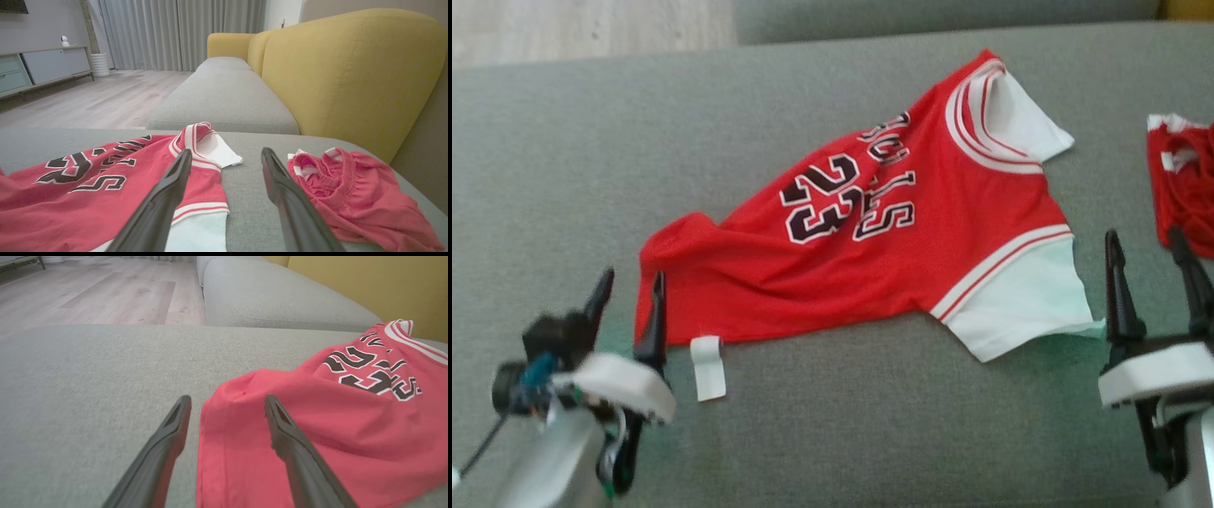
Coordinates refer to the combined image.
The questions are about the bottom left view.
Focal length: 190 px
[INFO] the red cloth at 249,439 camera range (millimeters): 143
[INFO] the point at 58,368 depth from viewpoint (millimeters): 207
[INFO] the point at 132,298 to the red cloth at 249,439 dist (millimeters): 1693
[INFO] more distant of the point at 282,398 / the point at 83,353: point at 83,353
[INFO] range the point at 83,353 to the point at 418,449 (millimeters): 362
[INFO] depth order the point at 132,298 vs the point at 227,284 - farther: point at 132,298
